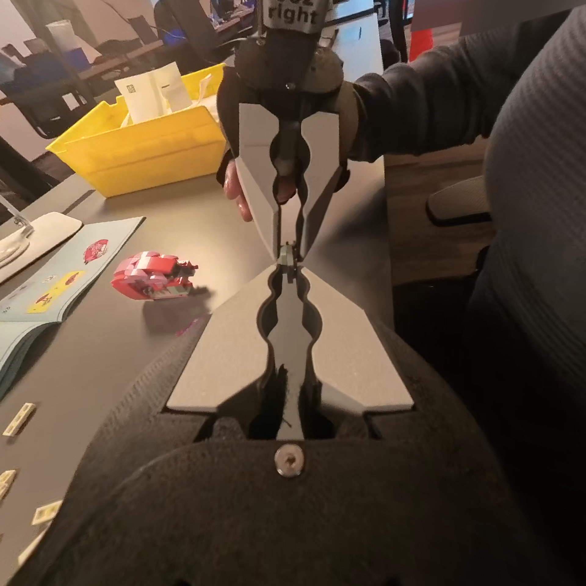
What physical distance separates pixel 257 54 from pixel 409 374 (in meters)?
0.210

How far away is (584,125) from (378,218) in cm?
16.4

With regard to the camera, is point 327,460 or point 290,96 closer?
point 327,460

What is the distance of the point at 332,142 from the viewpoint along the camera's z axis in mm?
156

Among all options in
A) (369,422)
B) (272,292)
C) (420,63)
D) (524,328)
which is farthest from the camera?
(420,63)

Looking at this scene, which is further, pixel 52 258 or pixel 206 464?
pixel 52 258

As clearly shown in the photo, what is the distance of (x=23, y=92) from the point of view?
1.705 metres

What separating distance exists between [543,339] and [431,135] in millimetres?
237

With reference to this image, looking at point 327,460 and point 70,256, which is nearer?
point 327,460

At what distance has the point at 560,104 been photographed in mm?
121

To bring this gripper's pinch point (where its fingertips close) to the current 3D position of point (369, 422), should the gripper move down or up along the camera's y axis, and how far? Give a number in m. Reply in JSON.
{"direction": "down", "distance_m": 0.048}

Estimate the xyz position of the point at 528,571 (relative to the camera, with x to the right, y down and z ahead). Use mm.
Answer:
(37, 44, 39)

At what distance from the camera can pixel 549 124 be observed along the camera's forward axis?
0.411 feet

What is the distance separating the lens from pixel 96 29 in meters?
3.355

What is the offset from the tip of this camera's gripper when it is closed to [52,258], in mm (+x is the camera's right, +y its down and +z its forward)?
(-364, -38, 219)

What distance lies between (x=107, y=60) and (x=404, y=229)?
7.952ft

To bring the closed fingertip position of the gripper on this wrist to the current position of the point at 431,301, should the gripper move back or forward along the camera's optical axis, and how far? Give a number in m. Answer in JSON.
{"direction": "forward", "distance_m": 0.166}

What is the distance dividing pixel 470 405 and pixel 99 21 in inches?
224.38

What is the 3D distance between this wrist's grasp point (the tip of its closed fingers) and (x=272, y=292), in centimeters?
4.8

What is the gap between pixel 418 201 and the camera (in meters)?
1.310

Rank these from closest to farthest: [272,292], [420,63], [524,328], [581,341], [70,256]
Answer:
[272,292], [581,341], [524,328], [420,63], [70,256]

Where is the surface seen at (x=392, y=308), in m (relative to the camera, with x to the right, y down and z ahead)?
(0.079, 0.012, 0.197)

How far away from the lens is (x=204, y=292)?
10.11 inches

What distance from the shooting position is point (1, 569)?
0.145m

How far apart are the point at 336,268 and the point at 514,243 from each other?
13.0cm

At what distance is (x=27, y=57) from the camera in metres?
1.544

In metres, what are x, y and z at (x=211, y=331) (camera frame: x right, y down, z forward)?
(-0.029, 0.014, 0.087)
